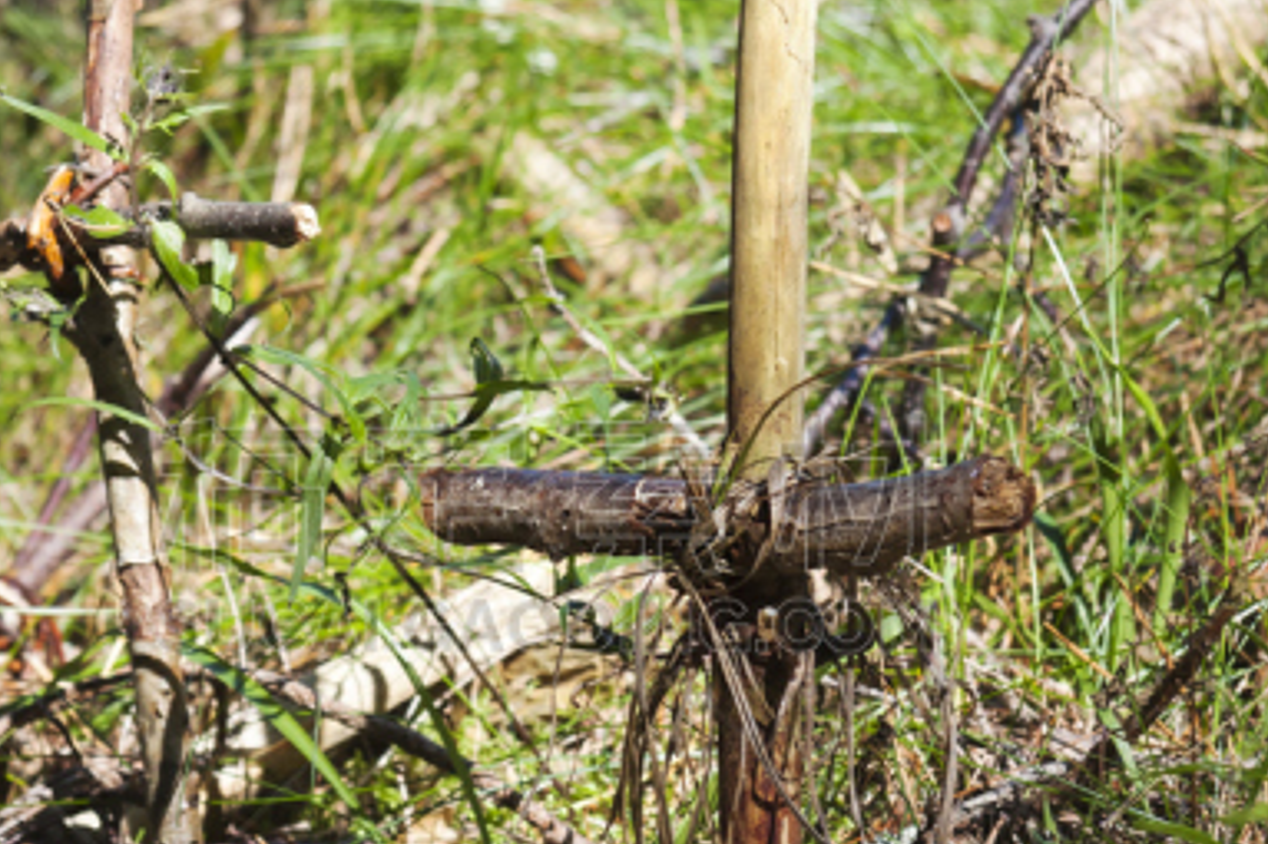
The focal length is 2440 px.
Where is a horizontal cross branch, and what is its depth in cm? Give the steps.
Location: (733, 521)
Endpoints: (422, 508), (1031, 514)
Apparent size = sqrt((1031 - 422)^2 + (514 - 508)^2) = 609 px
Real size: about 15.3 cm
Distance from the camera = focal length * real size / apparent size = 2440 * 15.3 / 609 = 61.3 cm
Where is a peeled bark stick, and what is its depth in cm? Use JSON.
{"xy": [756, 445], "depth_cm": 63.3}
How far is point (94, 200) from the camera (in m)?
0.660
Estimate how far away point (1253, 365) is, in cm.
87.0
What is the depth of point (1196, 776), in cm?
73.0
